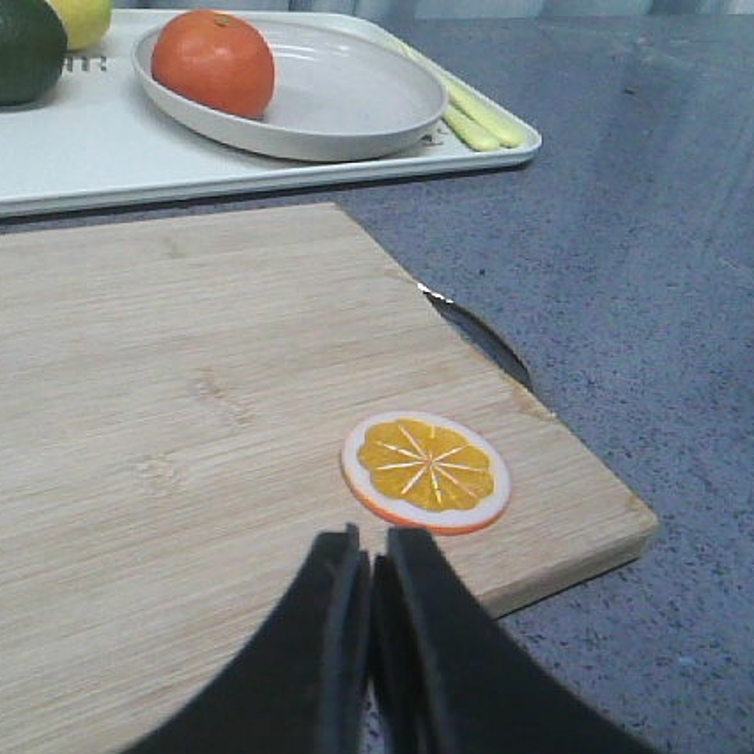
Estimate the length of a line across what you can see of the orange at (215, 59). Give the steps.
Physical size ≈ 6.7 cm
Opposite edges: (158, 40), (273, 78)
Apparent size = √((273 - 158)² + (78 - 40)²) = 121 px
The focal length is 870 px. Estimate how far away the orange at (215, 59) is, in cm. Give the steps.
Distance from the camera = focal length × physical size / apparent size = 870 × 6.7 / 121 = 48.2 cm
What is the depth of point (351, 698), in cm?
9.1
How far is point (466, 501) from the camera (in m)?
0.285
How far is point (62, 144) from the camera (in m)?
0.477
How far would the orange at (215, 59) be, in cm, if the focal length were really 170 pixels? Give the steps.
Distance from the camera = focal length × physical size / apparent size = 170 × 6.7 / 121 = 9.4 cm
